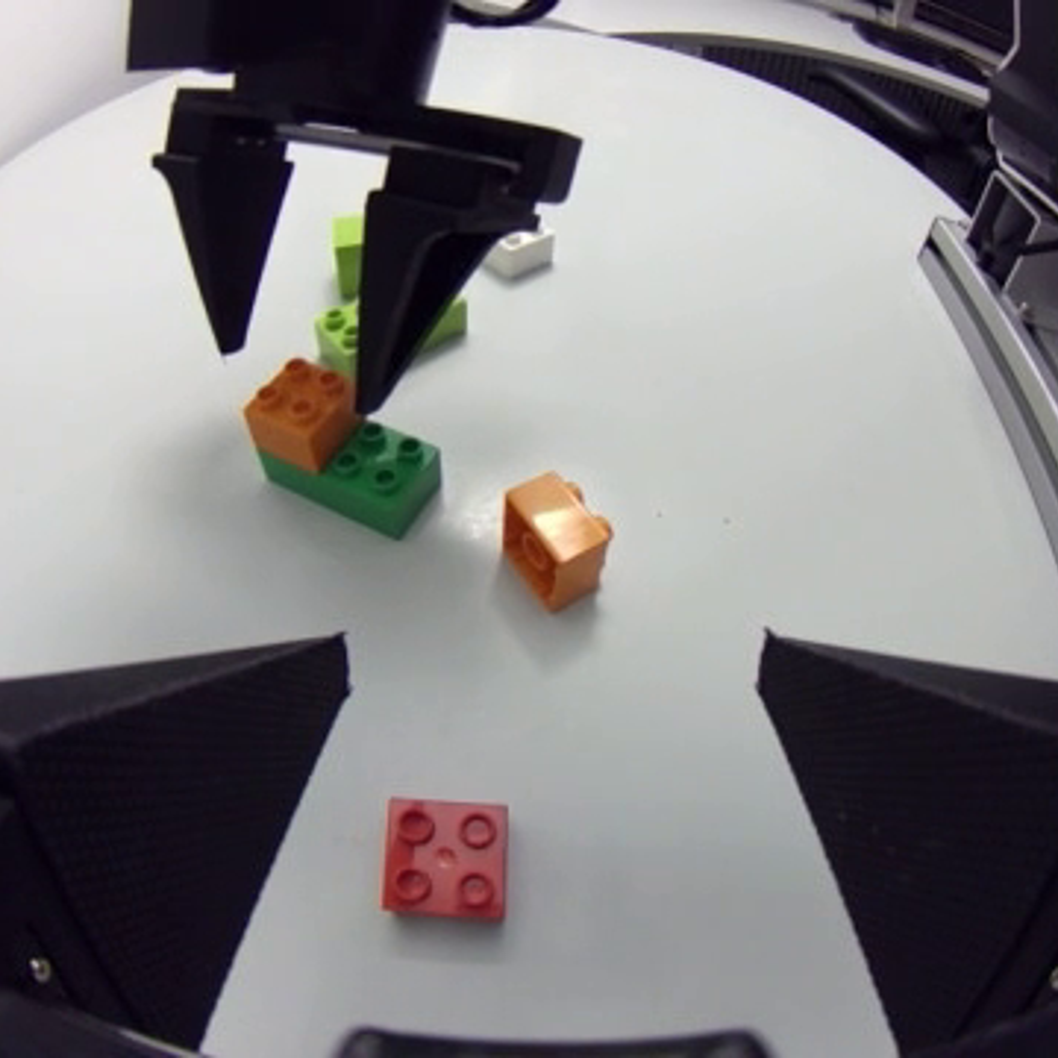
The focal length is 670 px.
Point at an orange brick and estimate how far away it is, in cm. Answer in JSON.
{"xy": [301, 415], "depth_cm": 21.2}
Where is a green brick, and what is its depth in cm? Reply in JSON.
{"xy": [380, 480], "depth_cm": 22.5}
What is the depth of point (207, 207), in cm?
19.7
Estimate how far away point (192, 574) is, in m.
0.216
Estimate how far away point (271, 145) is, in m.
0.209
